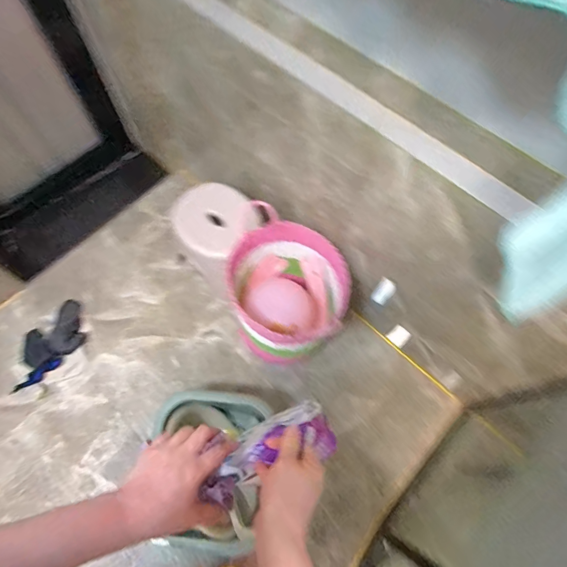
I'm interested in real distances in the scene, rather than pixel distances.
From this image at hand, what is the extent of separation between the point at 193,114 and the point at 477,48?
1.085 m

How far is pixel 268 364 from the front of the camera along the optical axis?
4.231 feet

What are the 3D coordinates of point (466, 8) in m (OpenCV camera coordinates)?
(0.251, -0.377, 0.537)

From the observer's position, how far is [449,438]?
1232 mm

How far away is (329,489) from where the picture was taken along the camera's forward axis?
1.247m

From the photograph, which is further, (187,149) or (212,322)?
(187,149)

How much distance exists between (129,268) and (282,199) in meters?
0.679

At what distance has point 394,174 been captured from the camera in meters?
0.805

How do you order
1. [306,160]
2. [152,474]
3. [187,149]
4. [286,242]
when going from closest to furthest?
[152,474], [306,160], [286,242], [187,149]

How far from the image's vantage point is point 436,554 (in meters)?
1.027

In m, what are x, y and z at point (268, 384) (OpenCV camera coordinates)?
(-0.048, 0.333, 1.289)

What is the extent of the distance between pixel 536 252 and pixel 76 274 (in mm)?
1556

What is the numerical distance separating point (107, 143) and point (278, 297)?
981 mm

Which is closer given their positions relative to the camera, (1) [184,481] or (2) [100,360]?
(1) [184,481]

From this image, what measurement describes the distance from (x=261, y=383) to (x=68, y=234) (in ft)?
3.974

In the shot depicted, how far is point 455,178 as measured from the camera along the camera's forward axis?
28.96 inches

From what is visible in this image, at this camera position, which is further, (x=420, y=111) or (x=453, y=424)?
(x=453, y=424)

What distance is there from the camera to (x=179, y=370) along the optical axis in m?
1.340

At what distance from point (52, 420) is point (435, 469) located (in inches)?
48.15

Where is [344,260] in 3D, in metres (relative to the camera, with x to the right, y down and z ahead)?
(0.190, -0.071, 1.218)

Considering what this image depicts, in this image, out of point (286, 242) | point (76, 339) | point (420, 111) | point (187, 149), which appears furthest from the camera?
point (187, 149)

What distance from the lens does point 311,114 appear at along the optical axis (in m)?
0.876

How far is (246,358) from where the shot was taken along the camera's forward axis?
131.1cm
